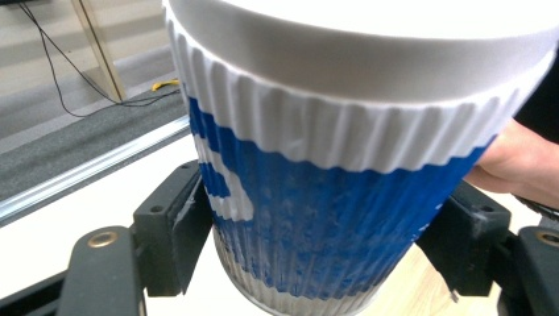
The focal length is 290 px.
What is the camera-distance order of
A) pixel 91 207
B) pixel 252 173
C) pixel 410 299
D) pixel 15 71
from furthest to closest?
1. pixel 15 71
2. pixel 91 207
3. pixel 410 299
4. pixel 252 173

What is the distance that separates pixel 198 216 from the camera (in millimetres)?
80

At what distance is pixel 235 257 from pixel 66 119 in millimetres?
1838

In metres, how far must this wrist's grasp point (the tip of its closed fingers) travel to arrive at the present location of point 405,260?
0.424

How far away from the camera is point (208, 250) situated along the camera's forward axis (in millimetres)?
446

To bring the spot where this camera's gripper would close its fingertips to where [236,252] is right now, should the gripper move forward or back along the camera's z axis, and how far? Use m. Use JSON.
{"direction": "back", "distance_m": 0.037}

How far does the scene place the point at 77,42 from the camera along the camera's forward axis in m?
1.342

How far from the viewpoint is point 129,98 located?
1.672 m

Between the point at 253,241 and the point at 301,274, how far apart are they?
1.5 cm

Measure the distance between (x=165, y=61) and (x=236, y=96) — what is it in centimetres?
202.8

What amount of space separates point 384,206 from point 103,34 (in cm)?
173.9

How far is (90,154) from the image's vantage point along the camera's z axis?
1.364 metres

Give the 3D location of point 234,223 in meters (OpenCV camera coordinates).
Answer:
(-0.011, 0.015, 0.068)

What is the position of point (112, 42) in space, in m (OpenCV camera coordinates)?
(-0.860, -0.595, 1.460)

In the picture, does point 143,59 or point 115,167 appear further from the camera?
point 143,59

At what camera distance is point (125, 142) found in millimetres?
1437

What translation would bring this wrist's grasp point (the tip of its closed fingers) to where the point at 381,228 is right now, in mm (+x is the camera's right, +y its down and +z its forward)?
(12, 7, -54)

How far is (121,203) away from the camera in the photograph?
0.488 meters

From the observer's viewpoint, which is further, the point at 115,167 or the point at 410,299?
the point at 115,167

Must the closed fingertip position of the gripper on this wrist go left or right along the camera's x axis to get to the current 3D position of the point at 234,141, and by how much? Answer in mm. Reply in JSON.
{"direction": "left", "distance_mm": 18}

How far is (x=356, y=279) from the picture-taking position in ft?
0.238

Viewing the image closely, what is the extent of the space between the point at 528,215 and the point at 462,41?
0.682 metres

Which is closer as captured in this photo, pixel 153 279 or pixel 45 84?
pixel 153 279

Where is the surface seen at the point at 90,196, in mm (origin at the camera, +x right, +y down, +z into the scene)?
(-329, 67, 492)

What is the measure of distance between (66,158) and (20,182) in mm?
190

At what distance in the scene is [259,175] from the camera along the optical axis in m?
0.053

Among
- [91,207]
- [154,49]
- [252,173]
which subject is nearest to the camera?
[252,173]
